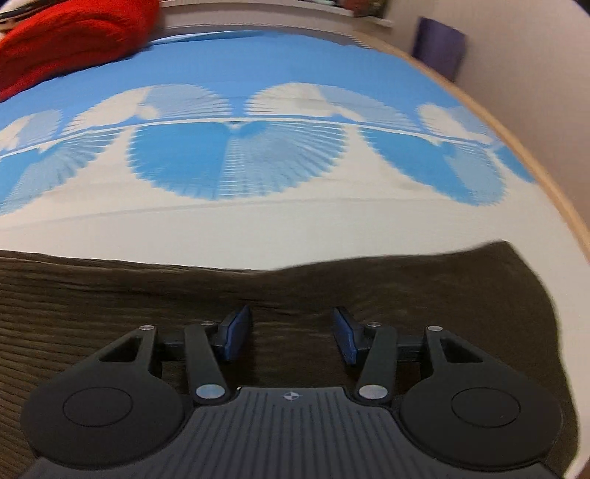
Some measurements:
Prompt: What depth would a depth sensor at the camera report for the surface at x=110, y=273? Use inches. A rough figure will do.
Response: 6 inches.

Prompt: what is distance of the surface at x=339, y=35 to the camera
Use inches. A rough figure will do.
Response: 36 inches.

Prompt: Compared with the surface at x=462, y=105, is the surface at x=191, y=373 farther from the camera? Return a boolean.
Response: False

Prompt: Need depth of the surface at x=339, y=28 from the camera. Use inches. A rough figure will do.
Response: 36 inches.

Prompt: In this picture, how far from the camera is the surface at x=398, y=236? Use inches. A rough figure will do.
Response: 9 inches.

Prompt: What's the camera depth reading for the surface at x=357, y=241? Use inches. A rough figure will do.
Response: 9 inches.

